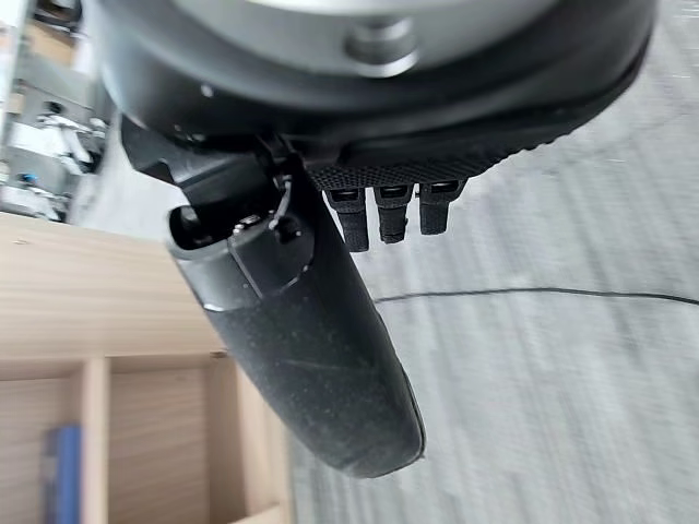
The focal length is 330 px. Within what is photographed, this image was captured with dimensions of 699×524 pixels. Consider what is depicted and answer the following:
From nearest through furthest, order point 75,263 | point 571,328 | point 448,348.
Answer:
point 75,263 → point 571,328 → point 448,348

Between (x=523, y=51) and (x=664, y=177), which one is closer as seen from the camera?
(x=523, y=51)

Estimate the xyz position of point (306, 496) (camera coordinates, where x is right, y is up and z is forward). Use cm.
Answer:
(-10.4, -57.0, 83.0)

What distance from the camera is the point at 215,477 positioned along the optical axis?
3.123 ft

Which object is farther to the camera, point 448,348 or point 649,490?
point 448,348

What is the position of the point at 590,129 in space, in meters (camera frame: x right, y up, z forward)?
(0.376, 0.220, 0.506)

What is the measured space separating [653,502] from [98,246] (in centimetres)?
75.6

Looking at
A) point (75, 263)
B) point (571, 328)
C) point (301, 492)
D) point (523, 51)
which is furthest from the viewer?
point (301, 492)

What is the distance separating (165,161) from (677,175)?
0.613 meters

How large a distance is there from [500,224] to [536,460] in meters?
0.383

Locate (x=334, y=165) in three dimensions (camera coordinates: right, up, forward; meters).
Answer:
(-0.003, 0.021, 0.065)

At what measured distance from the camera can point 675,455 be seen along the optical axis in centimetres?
40.0

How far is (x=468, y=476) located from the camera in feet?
1.856

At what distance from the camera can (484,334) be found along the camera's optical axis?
57.9cm

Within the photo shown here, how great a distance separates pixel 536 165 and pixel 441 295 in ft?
0.910

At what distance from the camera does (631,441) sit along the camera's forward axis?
43.1cm

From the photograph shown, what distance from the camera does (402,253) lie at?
718mm

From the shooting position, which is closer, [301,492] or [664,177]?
[664,177]

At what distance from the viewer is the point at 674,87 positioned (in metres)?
0.441

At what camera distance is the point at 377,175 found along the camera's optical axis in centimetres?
7.4

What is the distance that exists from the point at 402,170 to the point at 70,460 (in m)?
0.892

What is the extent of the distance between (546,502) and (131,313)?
0.679 meters

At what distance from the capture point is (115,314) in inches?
18.75
